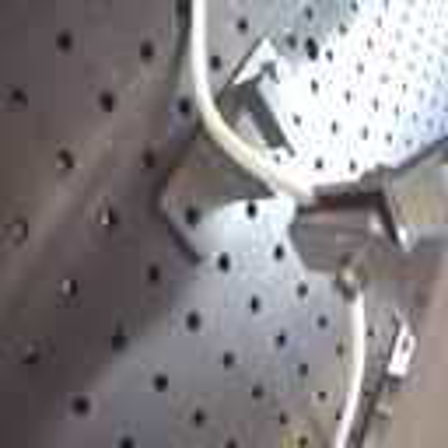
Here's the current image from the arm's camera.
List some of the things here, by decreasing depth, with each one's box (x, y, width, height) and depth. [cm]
1. metal bracket: [364, 322, 52, 126], 25.9 cm
2. metal bracket: [158, 38, 132, 221], 15.0 cm
3. white cable: [189, 0, 126, 206], 12.7 cm

